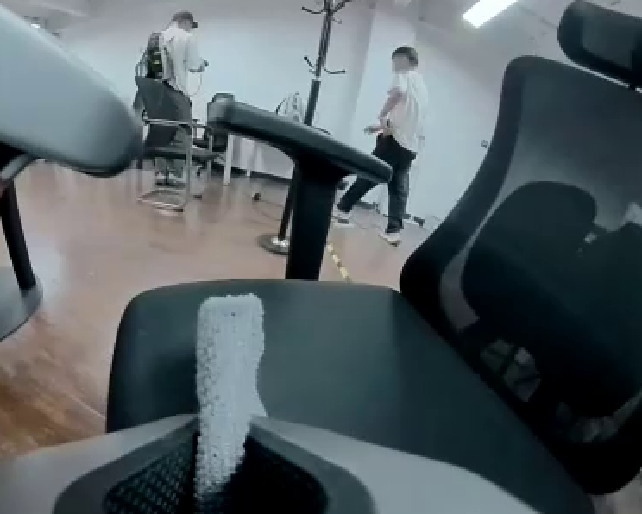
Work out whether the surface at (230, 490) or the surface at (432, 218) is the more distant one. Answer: The surface at (432, 218)
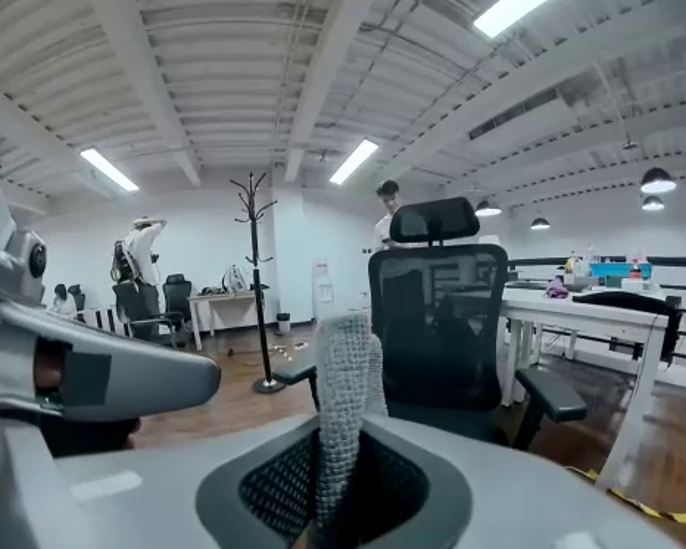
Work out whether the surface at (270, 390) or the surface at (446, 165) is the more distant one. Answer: The surface at (446, 165)
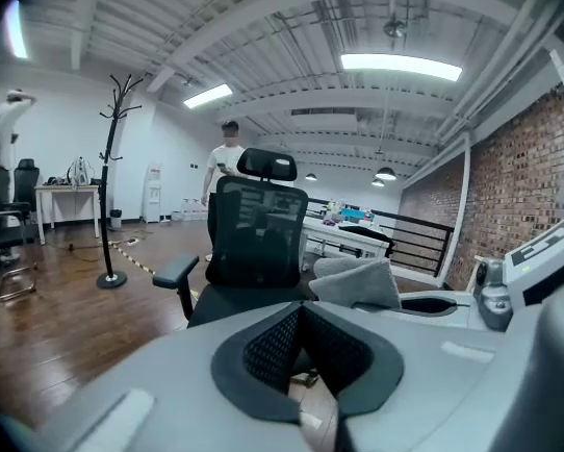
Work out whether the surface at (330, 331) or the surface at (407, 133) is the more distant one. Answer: The surface at (407, 133)
